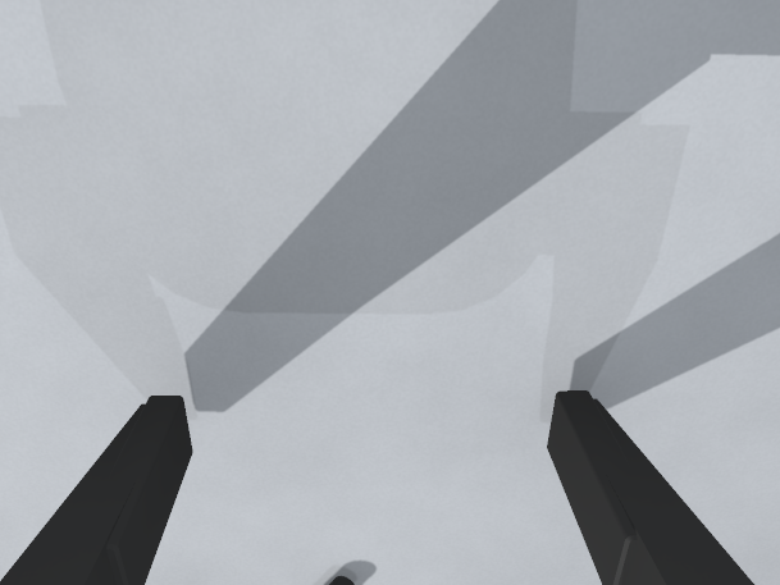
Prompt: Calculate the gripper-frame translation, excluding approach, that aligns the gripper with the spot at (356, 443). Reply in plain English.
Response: Just 3 millimeters left and 12 millimeters down.

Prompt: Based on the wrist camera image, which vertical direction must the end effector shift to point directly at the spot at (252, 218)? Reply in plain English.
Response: Go up to aim at the spot at (252, 218).

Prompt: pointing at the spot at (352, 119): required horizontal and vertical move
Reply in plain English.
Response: The move is 3 millimeters left and 62 millimeters up.

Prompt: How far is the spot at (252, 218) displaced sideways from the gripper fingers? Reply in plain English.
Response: My estimate is 22 millimeters left.

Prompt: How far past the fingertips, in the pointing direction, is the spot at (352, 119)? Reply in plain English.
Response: Still 6 millimeters.

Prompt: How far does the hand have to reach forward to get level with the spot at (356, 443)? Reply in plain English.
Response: It's 7 millimeters.

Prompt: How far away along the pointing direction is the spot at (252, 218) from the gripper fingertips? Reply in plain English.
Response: Still 6 millimeters.

